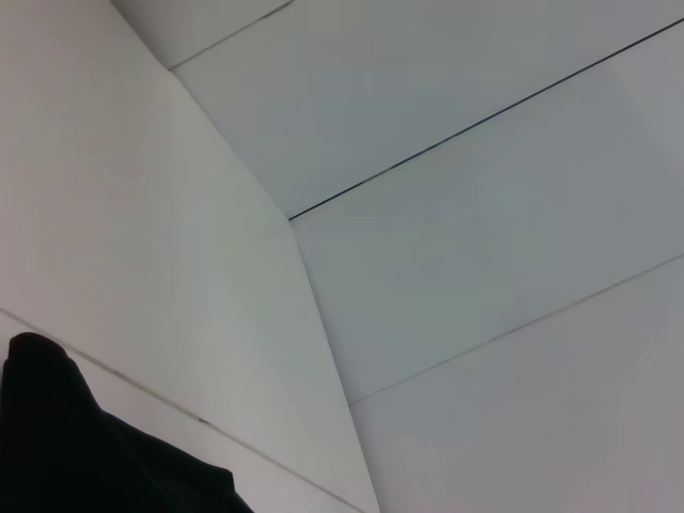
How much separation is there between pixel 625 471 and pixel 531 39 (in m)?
0.677

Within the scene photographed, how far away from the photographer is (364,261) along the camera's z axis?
1.120 metres

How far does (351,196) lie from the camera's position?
47.16 inches

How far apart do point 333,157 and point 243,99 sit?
0.210 m

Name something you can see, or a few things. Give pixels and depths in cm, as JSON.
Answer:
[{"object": "shirt", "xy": [75, 450], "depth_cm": 35.5}]

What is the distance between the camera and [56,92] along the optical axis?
0.556 m

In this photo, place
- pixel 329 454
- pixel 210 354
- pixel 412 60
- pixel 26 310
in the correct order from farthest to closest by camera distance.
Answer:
pixel 412 60, pixel 329 454, pixel 210 354, pixel 26 310

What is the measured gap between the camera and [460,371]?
957 mm

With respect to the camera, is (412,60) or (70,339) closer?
(70,339)

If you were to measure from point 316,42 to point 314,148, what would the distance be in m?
0.198

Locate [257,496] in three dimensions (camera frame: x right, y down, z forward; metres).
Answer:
(-0.067, 0.203, 0.563)

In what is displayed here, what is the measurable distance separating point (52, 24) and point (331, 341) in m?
0.629

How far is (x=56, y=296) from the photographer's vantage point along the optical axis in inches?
16.57

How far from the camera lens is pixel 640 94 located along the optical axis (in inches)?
42.76

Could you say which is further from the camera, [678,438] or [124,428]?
[678,438]

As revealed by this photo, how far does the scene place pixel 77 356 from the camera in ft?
1.353

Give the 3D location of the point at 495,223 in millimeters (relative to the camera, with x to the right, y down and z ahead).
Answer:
(261, -59, 1061)

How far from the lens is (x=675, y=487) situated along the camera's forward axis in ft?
2.573
